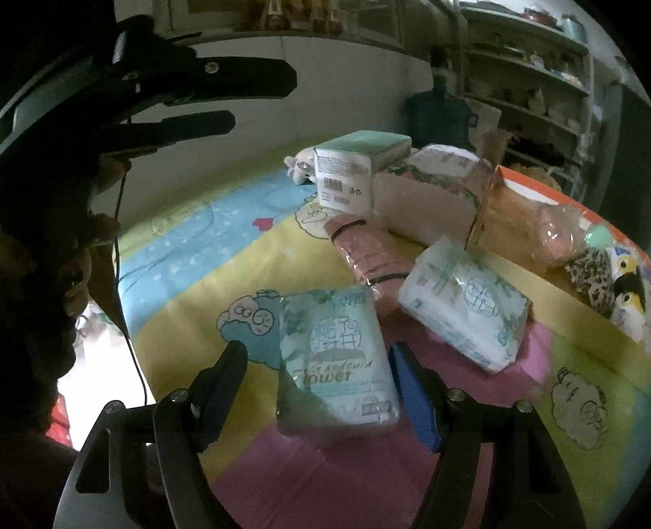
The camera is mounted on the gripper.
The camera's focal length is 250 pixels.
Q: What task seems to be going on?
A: Picking up a small packet from the table
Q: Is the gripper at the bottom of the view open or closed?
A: The gripper is open, with its two jaws spread apart.
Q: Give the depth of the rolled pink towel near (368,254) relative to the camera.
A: 16.6 centimeters.
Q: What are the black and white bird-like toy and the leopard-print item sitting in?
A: An open orange-edged box
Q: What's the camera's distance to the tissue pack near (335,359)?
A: 10.4 centimeters.
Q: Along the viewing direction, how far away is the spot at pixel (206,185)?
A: 35.8 centimeters.
